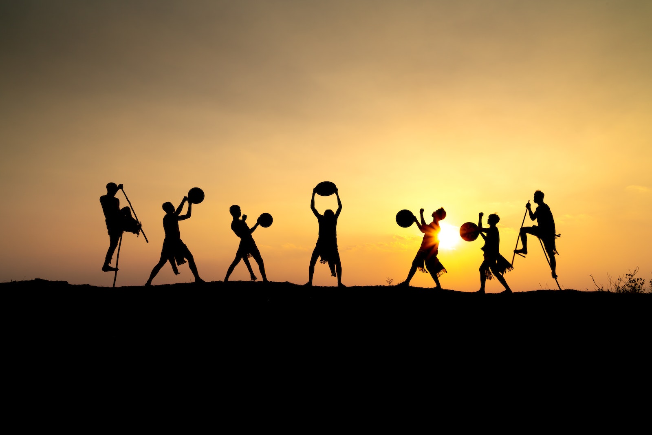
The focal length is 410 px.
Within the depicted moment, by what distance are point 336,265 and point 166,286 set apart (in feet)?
16.1

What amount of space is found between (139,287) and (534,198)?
11.9 m

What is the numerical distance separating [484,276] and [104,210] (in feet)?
34.8

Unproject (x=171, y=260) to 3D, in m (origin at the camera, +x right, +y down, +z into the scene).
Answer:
(-4.12, 1.14, 10.87)

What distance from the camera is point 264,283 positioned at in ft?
38.6

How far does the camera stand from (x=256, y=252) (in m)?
11.6

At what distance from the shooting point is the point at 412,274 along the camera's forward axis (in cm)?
1141

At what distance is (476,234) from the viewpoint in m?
11.4

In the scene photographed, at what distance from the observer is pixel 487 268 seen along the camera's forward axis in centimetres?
1101

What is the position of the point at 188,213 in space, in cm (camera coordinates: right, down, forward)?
(-380, -12, 1123)

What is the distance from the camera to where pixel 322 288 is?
1185 centimetres

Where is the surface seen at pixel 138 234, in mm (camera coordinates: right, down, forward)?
(-5582, 497, 12133)

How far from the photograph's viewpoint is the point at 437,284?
37.4 ft

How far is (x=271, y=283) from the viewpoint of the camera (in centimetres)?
1211

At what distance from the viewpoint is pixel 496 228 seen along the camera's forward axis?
11.1 metres
